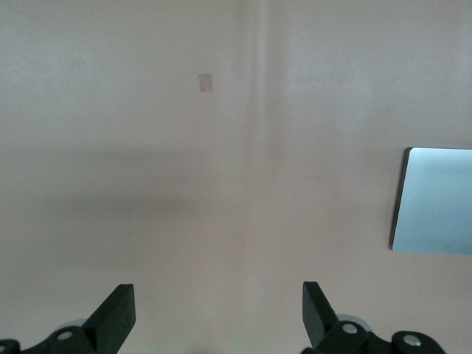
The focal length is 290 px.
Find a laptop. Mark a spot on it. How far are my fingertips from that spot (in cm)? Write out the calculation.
Where the fingertips would meet: pixel (220, 288), depth ≈ 16.4 cm
Laptop: pixel (433, 212), depth ≈ 55.4 cm
Ahead = object depth - fingertip depth = 55.4 - 16.4 = 39.0 cm
Right of the fingertips ≈ 39.1 cm
Down from the fingertips ≈ 0.0 cm
Total distance = √(ahead² + right² + down²) = √(39.0² + 39.1² + 0.0²) = 55.2 cm
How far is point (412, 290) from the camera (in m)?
0.601
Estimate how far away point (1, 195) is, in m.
0.558
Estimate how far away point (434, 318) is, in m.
0.617
